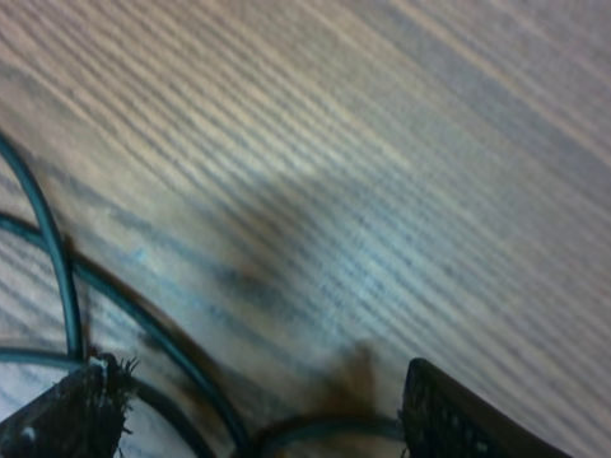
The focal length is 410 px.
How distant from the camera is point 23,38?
120 millimetres

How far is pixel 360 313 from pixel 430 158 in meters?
0.052

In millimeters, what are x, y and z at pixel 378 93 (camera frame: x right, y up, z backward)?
(22, 42, -130)

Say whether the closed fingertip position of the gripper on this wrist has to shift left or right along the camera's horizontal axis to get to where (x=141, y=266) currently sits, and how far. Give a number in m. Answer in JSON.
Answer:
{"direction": "left", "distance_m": 0.039}

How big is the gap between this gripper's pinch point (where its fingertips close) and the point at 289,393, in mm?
25

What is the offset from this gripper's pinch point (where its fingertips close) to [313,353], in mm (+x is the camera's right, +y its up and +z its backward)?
(11, -1, -24)

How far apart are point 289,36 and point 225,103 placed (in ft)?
0.098

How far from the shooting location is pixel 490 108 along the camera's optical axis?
13.4 centimetres

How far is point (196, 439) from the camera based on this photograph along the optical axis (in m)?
0.111

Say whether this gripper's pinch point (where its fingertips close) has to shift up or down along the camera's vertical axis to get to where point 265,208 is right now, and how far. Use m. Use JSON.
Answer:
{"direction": "up", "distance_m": 0.041}

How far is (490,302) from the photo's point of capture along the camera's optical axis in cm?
12.6

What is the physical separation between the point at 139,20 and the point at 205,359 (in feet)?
0.346

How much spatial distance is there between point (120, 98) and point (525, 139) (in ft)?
0.412

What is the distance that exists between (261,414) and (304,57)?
10.7cm

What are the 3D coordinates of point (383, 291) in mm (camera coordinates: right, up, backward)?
(22, -18, -123)

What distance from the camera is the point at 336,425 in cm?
11.6

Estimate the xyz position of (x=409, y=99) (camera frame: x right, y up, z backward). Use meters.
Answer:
(0.032, 0.040, -0.131)

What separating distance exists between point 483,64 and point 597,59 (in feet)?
0.124

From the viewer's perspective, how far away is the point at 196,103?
12.3cm

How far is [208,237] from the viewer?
11.9cm

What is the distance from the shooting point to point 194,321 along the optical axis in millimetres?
116

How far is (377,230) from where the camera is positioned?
0.409 feet
